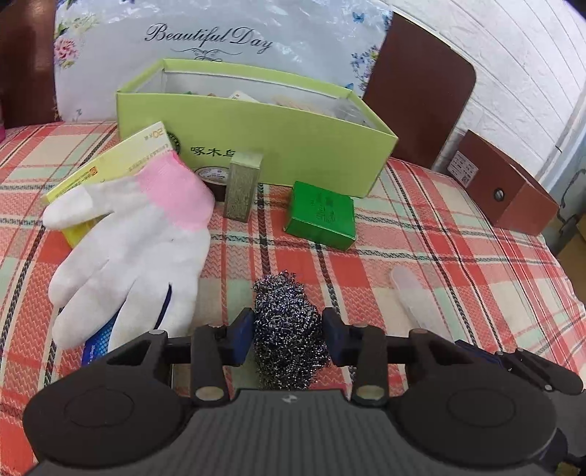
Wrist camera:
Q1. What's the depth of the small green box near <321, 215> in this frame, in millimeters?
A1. 239

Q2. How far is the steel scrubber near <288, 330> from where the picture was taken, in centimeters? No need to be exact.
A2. 13

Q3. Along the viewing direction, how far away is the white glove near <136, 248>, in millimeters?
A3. 154

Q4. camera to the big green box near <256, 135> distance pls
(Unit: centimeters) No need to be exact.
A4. 23

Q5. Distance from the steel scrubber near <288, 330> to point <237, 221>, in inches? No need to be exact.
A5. 5

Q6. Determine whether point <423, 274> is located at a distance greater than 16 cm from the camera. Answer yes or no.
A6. yes

